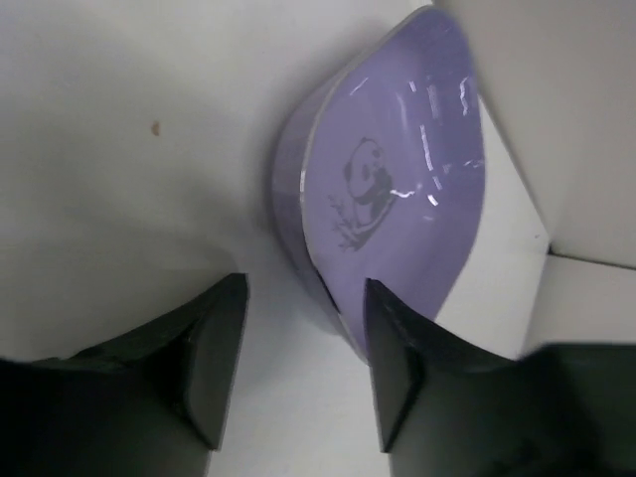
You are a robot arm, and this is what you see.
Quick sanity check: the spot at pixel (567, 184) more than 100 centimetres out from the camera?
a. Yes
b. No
b
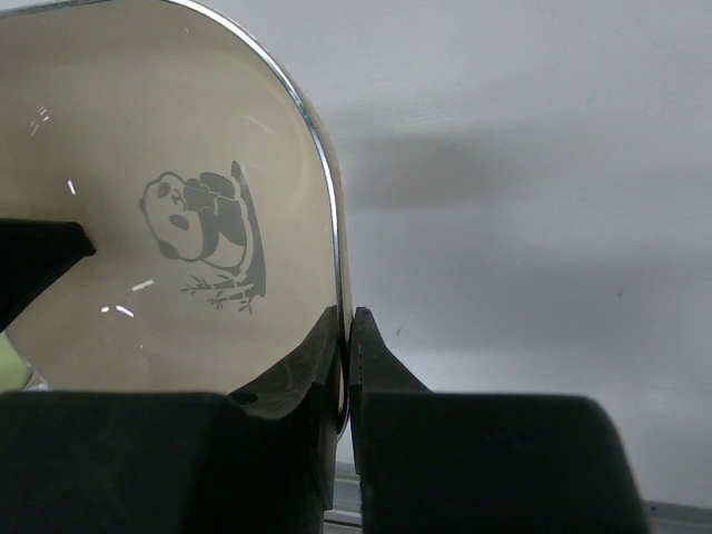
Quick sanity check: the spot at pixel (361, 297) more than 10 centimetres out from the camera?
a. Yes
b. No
a
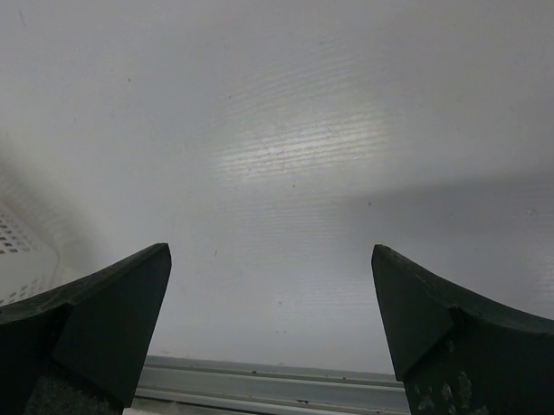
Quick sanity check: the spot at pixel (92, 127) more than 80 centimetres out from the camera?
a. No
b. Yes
a
